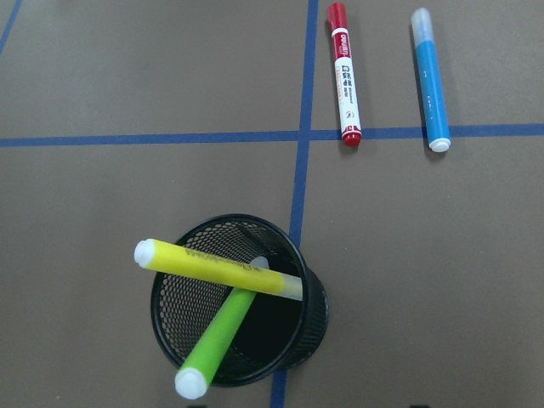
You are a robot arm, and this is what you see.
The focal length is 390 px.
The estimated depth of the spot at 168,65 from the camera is 40.6 cm.
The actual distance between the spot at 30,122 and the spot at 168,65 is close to 17.0 cm.
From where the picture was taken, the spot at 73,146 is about 40.2 cm away.
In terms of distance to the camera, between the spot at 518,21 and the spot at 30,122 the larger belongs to the spot at 30,122.
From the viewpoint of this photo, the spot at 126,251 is 34.5 cm away.
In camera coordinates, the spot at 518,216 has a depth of 27.5 cm.
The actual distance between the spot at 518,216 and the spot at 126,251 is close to 31.1 cm.
